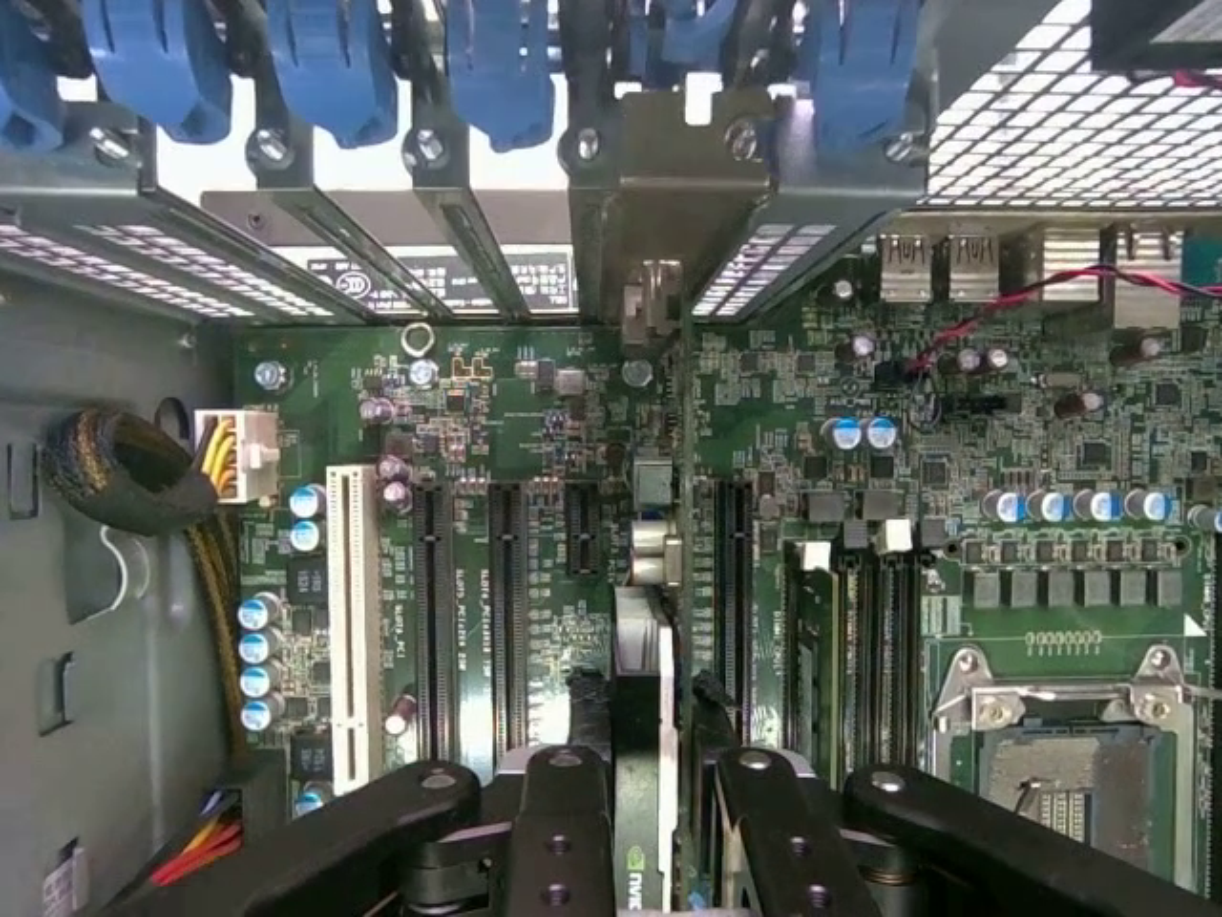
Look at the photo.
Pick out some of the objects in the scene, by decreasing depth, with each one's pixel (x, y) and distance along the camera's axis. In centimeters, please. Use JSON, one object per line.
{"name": "green computer motherboard", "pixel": [1001, 585], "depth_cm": 20.9}
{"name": "black expansion slot", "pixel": [734, 558], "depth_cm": 20.6}
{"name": "black expansion slot", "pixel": [506, 501], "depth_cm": 20.6}
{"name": "black expansion slot", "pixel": [581, 503], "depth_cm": 20.5}
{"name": "black expansion slot", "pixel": [432, 512], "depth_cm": 20.3}
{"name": "blue silver capacitor", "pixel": [844, 434], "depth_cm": 20.2}
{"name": "blue silver capacitor", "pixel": [881, 432], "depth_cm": 20.1}
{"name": "blue silver capacitor", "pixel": [260, 610], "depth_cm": 20.0}
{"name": "blue silver capacitor", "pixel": [306, 535], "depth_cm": 20.0}
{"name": "blue silver capacitor", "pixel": [256, 648], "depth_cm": 19.9}
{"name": "blue silver capacitor", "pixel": [256, 715], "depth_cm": 19.8}
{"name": "white expansion slot", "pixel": [352, 532], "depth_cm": 19.6}
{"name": "red black wire", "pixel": [921, 362], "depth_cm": 19.0}
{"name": "white power connector", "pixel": [256, 453], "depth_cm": 18.7}
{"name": "blue plastic clip", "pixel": [690, 39], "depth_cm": 8.8}
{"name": "blue plastic clip", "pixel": [858, 69], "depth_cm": 8.5}
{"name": "blue plastic clip", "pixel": [497, 67], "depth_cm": 8.5}
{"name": "blue plastic clip", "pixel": [161, 60], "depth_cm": 8.3}
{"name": "blue plastic clip", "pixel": [331, 60], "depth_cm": 8.2}

